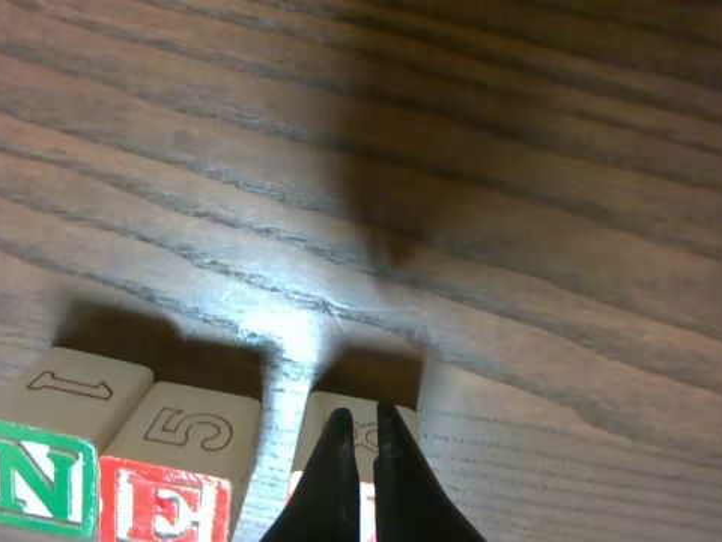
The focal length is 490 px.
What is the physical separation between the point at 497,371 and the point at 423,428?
0.026 meters

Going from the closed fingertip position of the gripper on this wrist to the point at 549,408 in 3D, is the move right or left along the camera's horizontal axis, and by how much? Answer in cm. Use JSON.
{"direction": "right", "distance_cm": 5.3}

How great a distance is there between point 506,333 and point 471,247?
25 mm

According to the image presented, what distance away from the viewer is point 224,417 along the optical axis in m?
0.123

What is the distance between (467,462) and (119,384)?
97mm

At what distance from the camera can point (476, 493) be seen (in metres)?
0.143

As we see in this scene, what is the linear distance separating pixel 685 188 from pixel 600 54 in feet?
0.121

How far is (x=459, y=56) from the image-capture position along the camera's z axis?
0.104 metres

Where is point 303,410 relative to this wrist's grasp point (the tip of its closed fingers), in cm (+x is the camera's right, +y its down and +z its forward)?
(-1.4, 0.4, 4.0)

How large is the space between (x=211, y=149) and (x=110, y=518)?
88 millimetres

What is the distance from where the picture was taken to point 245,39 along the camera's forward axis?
10.4 cm

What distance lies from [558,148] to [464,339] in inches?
2.02

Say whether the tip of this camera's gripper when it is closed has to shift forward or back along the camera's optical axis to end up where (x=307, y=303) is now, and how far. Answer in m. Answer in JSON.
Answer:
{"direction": "forward", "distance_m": 0.029}

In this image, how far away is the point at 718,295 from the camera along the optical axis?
121 millimetres

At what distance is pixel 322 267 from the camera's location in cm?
12.1

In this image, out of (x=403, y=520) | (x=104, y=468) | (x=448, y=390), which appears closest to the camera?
(x=403, y=520)

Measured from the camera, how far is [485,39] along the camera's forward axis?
0.338ft

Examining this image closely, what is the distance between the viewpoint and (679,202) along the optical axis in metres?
0.113

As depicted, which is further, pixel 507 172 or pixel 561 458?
pixel 561 458

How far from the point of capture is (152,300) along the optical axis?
125 millimetres

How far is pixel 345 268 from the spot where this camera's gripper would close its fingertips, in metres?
0.044

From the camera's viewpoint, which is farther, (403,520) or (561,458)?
(561,458)

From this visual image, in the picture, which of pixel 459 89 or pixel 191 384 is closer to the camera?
pixel 459 89

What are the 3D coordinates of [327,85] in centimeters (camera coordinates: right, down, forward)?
(-0.8, -4.1, 10.7)

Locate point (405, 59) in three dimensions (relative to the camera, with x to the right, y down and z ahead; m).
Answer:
(0.009, -0.045, 0.105)

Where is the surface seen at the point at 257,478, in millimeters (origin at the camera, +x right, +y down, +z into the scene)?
(-31, 61, 144)

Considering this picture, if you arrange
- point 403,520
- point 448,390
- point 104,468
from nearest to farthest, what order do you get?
point 403,520 → point 104,468 → point 448,390
